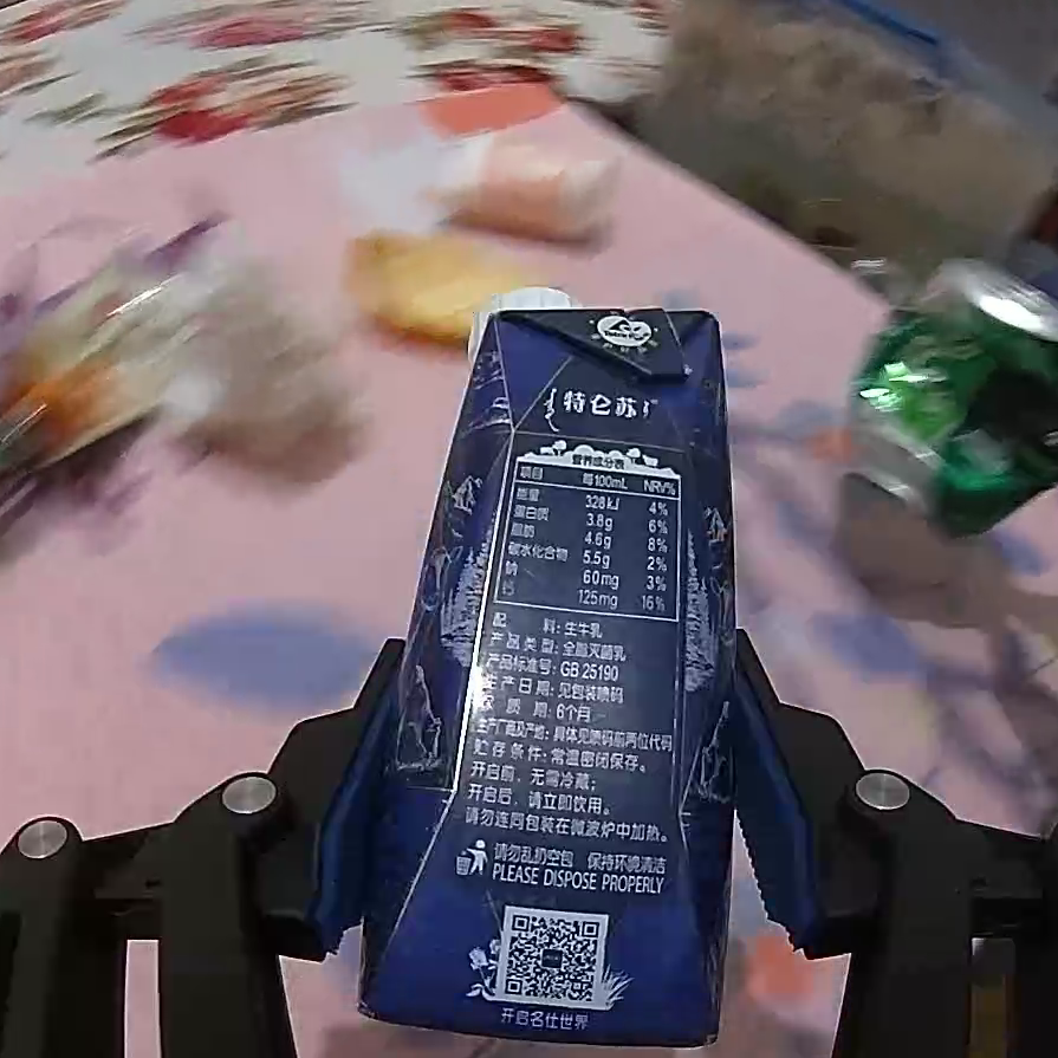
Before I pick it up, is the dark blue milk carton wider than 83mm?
No

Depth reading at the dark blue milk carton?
101mm

